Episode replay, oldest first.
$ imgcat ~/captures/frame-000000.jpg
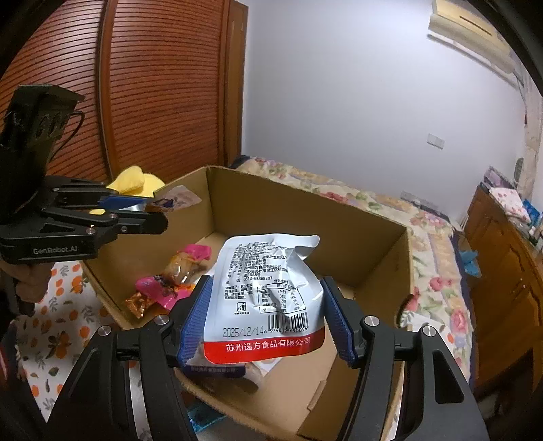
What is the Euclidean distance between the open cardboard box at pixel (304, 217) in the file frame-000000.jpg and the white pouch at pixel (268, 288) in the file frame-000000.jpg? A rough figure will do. about 18 cm
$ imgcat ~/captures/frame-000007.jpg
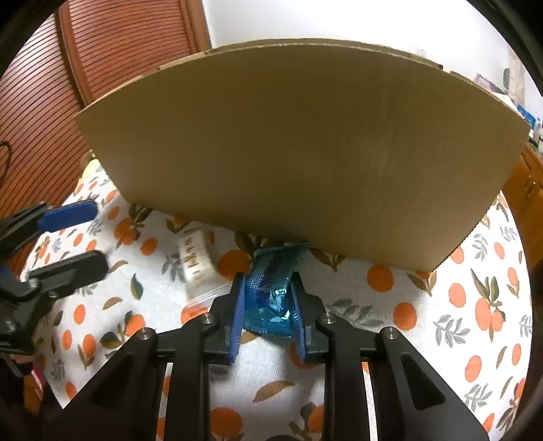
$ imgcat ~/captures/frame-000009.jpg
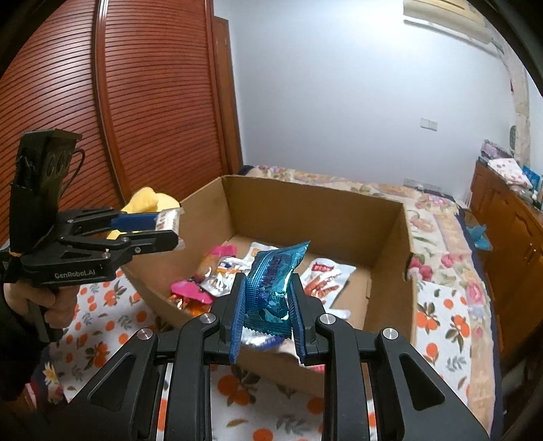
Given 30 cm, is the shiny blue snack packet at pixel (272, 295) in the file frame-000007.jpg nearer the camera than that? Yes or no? yes
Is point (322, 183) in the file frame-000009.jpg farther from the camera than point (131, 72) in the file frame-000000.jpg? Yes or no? yes
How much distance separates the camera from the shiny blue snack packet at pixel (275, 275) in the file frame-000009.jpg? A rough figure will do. about 11 cm
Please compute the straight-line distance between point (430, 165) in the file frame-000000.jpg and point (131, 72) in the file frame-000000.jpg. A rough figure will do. about 216 cm
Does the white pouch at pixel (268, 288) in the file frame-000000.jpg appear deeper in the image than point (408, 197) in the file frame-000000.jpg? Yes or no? no
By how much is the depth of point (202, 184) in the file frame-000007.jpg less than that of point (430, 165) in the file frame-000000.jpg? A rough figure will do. 125 cm
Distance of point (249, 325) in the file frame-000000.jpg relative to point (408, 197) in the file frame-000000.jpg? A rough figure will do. about 208 cm
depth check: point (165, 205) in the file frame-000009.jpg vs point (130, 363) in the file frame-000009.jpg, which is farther point (165, 205) in the file frame-000009.jpg
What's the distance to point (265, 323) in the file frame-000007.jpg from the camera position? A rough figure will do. about 10 cm
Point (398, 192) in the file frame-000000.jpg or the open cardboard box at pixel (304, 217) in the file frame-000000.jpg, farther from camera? point (398, 192) in the file frame-000000.jpg
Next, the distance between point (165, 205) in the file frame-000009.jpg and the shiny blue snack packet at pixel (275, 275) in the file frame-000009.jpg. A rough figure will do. about 70 cm
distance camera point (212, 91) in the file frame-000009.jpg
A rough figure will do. about 101 cm
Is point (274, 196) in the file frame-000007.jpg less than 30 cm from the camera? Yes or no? yes
